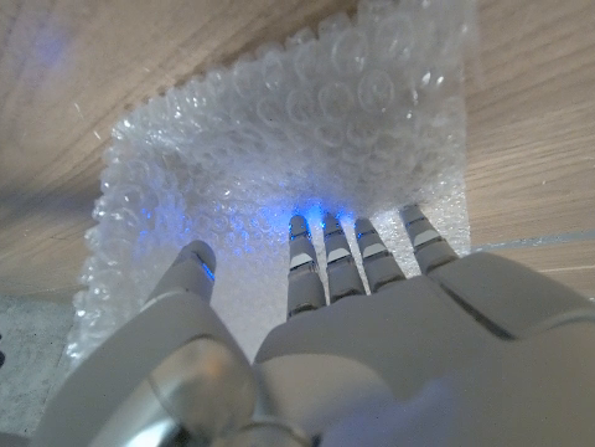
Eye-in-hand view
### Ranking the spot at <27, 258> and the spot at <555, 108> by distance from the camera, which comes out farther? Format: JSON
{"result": "spot at <27, 258>"}

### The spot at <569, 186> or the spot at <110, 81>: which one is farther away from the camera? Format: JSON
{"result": "spot at <569, 186>"}

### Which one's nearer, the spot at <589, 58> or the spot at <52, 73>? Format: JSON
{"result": "spot at <589, 58>"}

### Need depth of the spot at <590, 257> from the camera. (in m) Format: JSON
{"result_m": 0.195}

